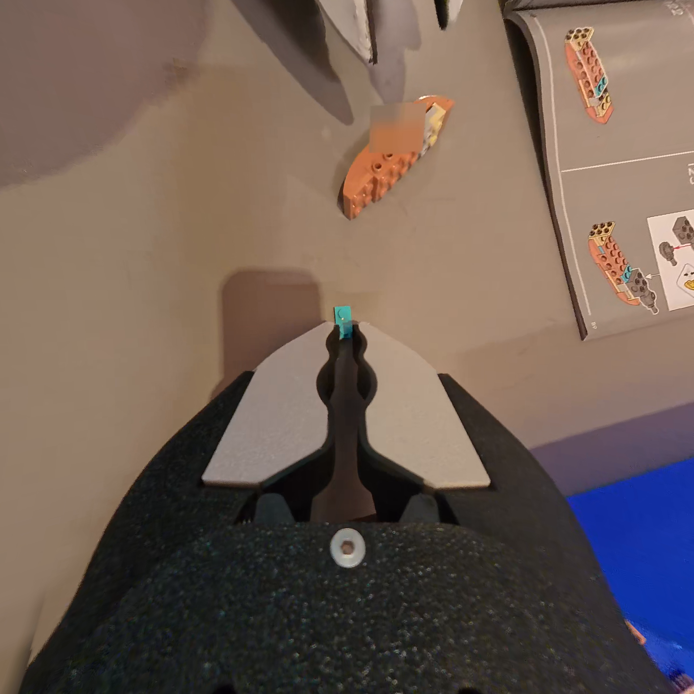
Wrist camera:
The estimated depth of the point at (78, 423) from the camera is 13 centimeters.
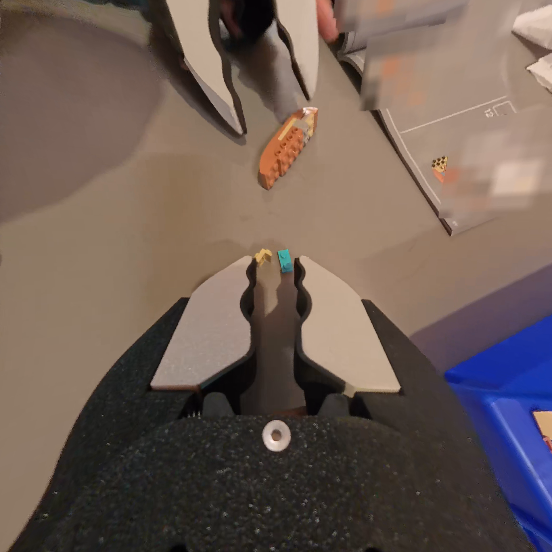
The estimated depth of the point at (20, 519) from the camera is 13 centimeters.
